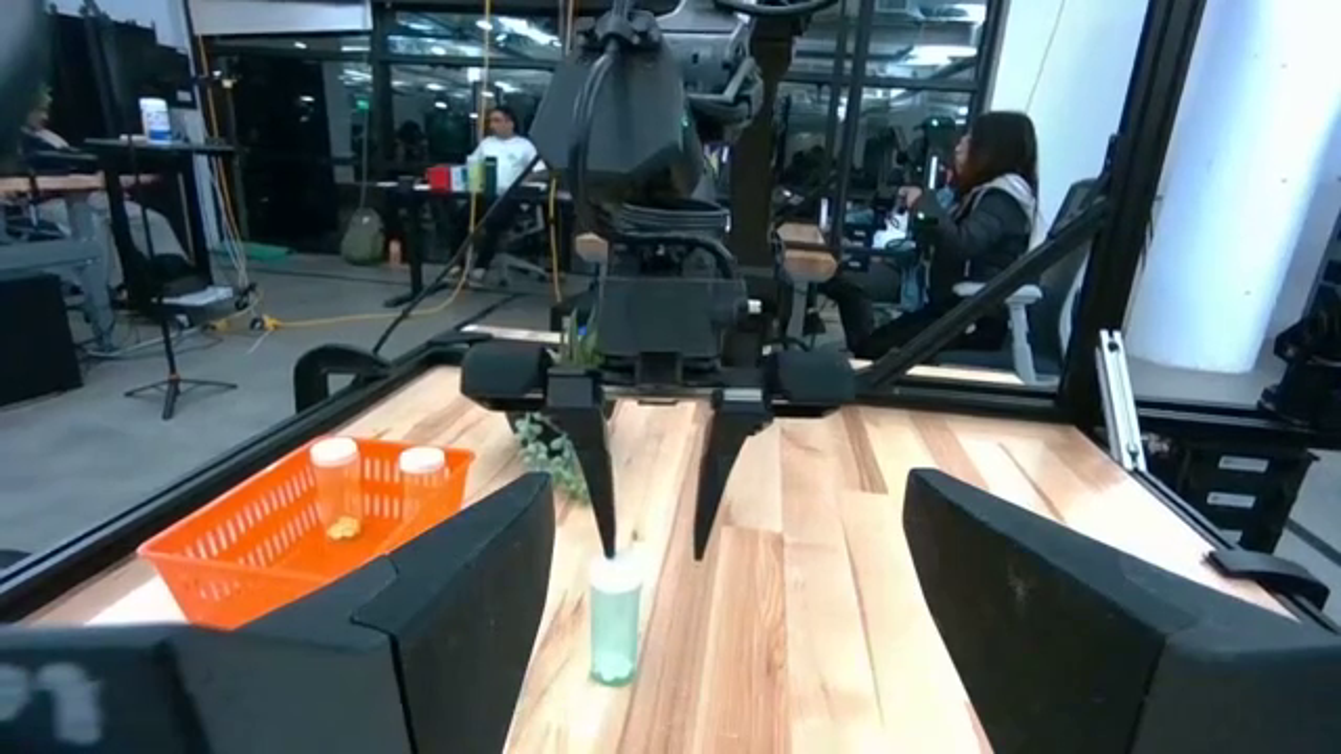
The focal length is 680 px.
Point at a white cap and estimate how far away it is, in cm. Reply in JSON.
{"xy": [422, 459], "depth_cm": 41.9}
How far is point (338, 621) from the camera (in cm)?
6.1
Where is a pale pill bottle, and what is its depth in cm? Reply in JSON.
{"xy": [338, 470], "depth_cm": 42.1}
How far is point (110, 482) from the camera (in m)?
2.020
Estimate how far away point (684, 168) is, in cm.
28.7
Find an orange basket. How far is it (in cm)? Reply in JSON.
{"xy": [254, 537], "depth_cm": 38.9}
